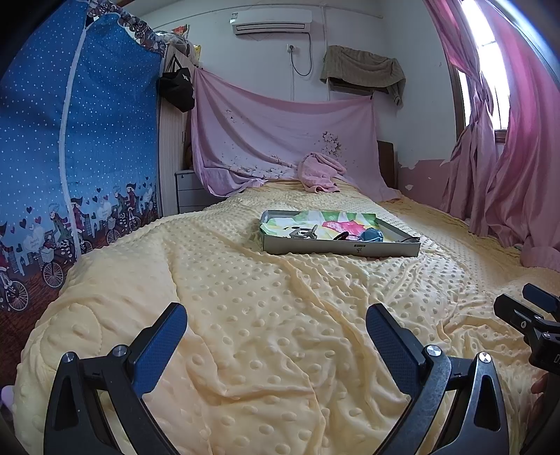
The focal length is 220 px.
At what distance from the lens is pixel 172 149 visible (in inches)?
53.84

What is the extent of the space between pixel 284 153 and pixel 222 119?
619mm

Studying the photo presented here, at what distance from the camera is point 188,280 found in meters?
0.267

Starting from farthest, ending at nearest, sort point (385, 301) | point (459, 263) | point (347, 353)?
point (459, 263)
point (385, 301)
point (347, 353)

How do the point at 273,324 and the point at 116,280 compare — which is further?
the point at 273,324

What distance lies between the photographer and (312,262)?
34.7 centimetres

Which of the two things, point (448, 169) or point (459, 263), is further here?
point (448, 169)

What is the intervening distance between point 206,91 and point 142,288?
6.643 feet

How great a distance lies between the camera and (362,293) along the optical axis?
0.274 m

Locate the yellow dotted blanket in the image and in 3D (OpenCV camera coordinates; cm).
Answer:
(245, 280), at (-4.3, 5.0, 29.0)

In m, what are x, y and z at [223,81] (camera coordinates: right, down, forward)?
(-0.499, -1.511, 1.531)

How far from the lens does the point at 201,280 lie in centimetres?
27.6

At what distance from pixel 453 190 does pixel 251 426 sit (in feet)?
4.712

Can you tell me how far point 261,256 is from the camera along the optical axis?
367mm

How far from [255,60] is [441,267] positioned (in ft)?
7.367

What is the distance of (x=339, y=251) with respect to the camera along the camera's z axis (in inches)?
15.43

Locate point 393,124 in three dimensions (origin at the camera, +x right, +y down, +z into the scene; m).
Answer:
(1.159, -1.183, 1.665)

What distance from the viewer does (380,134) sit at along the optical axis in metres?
1.715
